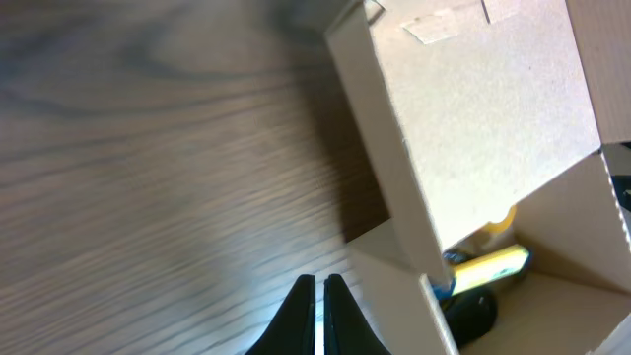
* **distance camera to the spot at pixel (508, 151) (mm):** 202
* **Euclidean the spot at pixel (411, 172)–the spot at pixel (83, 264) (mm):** 216
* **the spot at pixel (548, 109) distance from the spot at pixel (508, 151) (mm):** 54
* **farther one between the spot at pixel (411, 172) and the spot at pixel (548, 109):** spot at pixel (548, 109)
